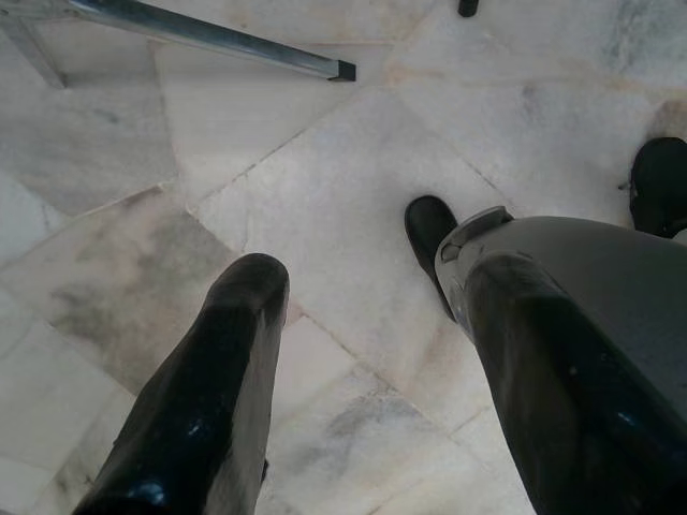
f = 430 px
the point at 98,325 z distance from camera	66.9cm
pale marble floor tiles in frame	yes
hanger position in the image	not in this picture
